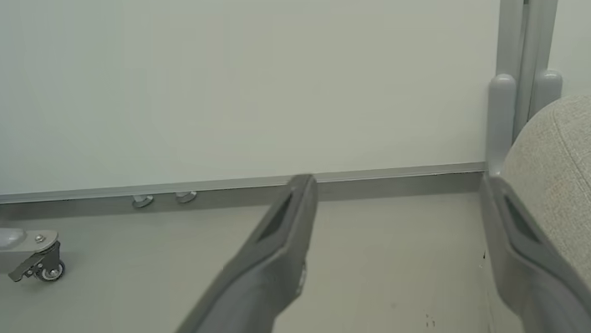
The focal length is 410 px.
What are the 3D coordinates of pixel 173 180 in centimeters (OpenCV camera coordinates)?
(-20.8, 2.4, 77.8)

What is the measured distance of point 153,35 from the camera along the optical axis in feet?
2.038

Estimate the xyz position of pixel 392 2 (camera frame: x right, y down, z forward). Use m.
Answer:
(0.127, -0.216, 0.524)

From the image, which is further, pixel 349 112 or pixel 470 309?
pixel 349 112

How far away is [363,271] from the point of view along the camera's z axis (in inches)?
24.10

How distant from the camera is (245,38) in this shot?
0.595 m

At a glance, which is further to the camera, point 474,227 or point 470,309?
point 474,227

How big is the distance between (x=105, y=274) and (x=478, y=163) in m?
0.639

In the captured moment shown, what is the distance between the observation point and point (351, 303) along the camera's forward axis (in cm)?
57.4

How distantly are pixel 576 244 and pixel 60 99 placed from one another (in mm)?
741

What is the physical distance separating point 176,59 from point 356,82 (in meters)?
0.262

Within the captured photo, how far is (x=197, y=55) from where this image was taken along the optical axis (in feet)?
2.054

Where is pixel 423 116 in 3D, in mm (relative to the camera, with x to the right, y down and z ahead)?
(196, -76, 608)

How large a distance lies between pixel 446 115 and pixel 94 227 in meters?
0.685

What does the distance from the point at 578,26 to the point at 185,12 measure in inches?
21.04

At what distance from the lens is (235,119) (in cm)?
67.8

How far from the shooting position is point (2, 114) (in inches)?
29.69

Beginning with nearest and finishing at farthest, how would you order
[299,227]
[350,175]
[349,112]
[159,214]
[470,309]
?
1. [299,227]
2. [470,309]
3. [349,112]
4. [350,175]
5. [159,214]

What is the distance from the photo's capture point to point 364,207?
724 mm

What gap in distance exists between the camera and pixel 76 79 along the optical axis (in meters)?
0.688

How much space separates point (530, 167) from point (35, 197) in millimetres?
871

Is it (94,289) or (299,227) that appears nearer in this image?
(299,227)

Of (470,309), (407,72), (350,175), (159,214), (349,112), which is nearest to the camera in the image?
(470,309)
